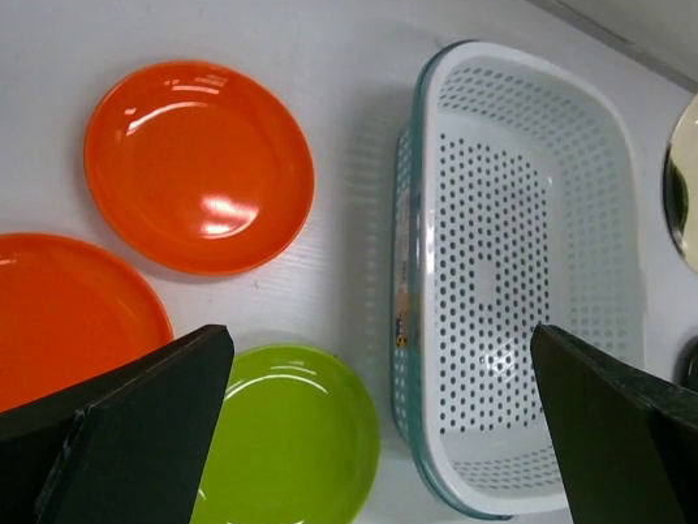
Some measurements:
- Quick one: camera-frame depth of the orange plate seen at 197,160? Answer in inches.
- About 14.0 inches.
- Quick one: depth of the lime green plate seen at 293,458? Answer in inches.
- About 14.4 inches.
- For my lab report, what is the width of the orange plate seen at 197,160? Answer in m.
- About 0.149 meters.
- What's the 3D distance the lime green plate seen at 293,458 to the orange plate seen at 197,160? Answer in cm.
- About 22.1 centimeters.
